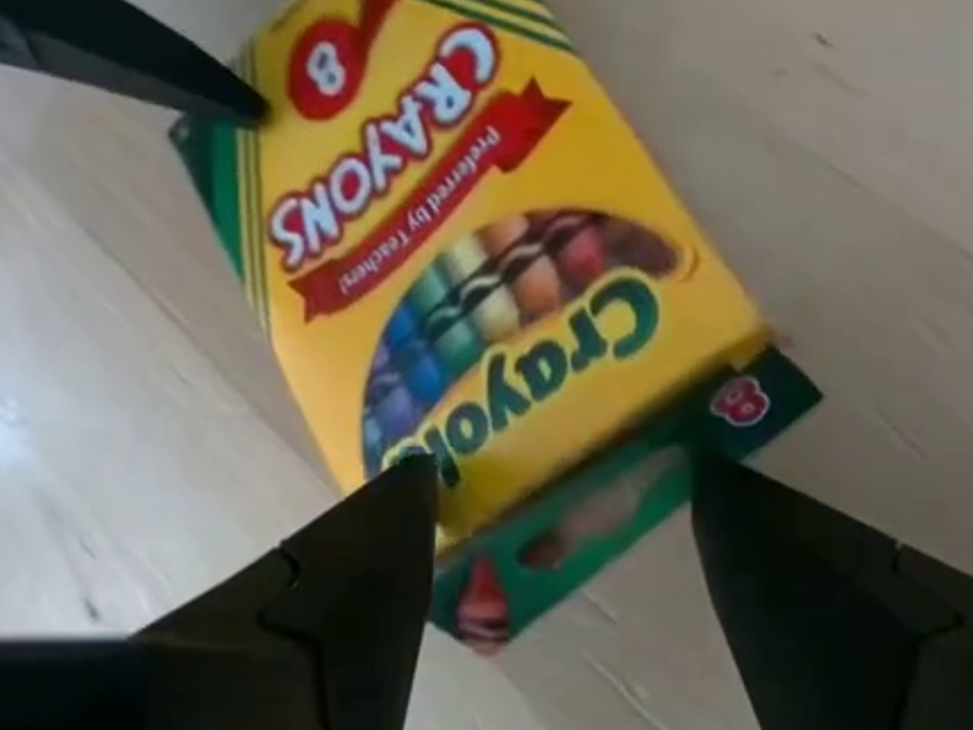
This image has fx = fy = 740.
how to center the jaws on the yellow-green crayon box located at (515, 320)? left or right, up or down, how much
(in mm) Answer: 9 left / 24 up
